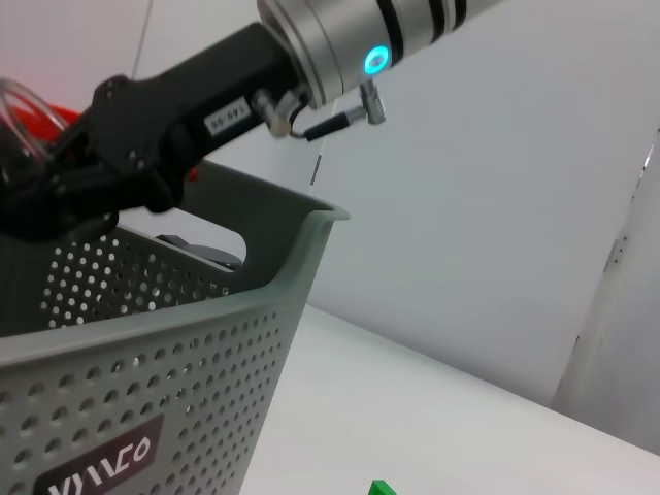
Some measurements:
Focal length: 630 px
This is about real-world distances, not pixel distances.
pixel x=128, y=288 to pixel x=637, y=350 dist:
59.9 cm
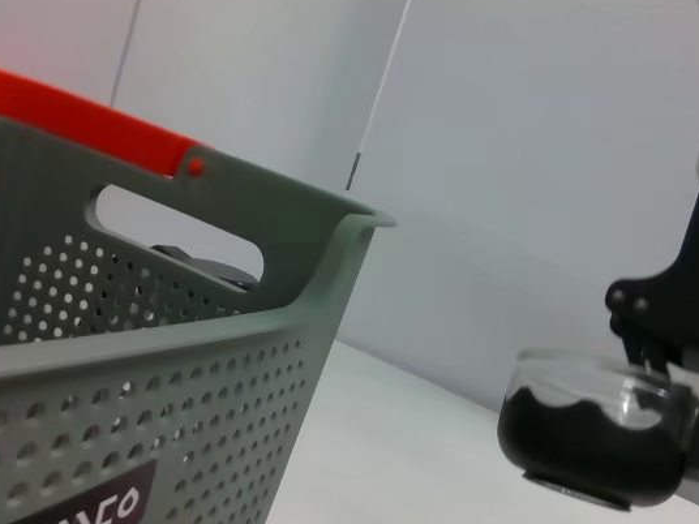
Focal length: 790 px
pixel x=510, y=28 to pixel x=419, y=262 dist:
25.1 cm
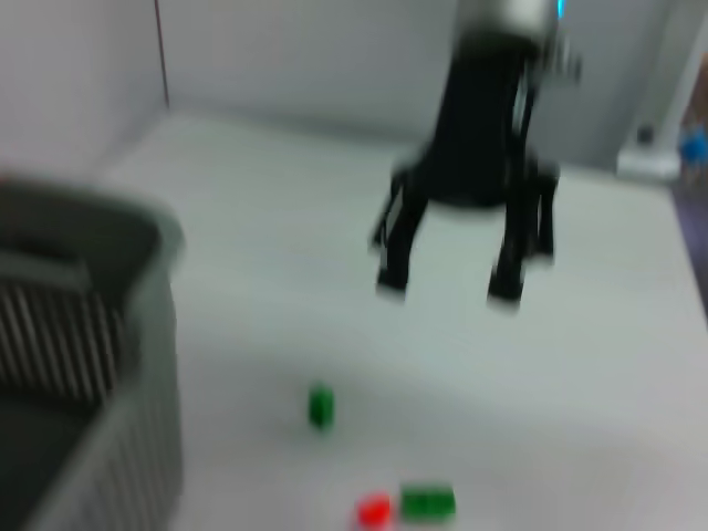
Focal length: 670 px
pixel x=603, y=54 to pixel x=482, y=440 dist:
44.9 cm
